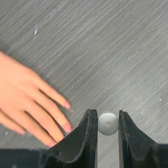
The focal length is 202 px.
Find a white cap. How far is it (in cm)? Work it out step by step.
Location: (108, 123)
Endpoints: (108, 112), (108, 135)
Apparent size = 135 - 112 = 23 px
Actual size ~ 1.4 cm
Distance from the camera = focal length * actual size / apparent size = 202 * 1.4 / 23 = 12.3 cm
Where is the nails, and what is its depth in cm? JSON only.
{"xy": [67, 128], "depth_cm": 29.7}
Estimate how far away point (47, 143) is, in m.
0.294
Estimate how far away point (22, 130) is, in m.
0.289
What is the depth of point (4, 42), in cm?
30.0
